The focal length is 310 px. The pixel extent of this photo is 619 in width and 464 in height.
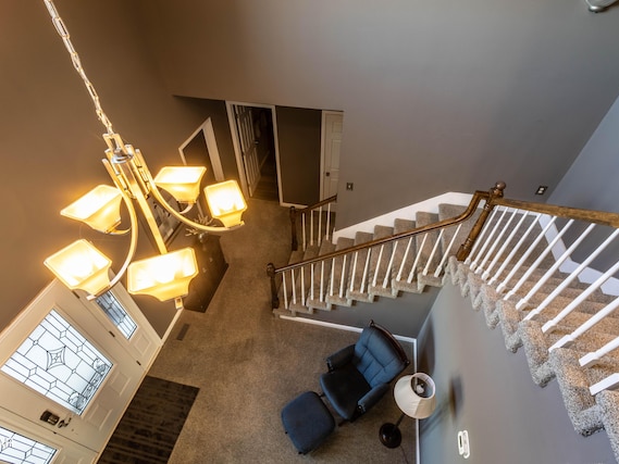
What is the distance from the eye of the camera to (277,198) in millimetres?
6001

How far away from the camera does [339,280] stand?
12.4 feet

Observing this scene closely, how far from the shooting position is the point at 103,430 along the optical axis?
3.09m

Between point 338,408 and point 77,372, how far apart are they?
7.89 ft

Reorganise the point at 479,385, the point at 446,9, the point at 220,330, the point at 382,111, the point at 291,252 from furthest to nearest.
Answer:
the point at 291,252 > the point at 220,330 > the point at 382,111 > the point at 446,9 > the point at 479,385

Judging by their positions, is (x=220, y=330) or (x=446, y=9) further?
(x=220, y=330)

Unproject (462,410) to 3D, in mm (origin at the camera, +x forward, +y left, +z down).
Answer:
(2400, -1201, 1395)

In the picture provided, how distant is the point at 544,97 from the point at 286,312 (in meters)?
3.61

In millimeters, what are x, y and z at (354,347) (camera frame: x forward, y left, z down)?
(3425, -498, 1281)

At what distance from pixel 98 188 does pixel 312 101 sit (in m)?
2.42

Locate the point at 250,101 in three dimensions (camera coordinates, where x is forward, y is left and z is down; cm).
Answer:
(351, 66, -148)

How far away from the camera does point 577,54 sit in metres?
2.61

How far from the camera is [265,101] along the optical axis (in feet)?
11.4

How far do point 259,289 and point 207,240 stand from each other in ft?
3.42

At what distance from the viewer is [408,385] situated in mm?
2542

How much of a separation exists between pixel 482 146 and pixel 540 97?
2.03ft

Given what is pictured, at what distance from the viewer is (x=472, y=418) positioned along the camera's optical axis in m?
2.22

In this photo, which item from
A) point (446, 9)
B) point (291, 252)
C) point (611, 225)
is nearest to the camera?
point (611, 225)

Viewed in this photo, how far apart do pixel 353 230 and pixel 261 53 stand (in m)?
2.42

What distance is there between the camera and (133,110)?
10.1ft

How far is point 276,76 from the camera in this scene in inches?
129

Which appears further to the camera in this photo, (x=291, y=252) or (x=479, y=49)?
(x=291, y=252)

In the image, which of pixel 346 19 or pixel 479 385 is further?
pixel 346 19
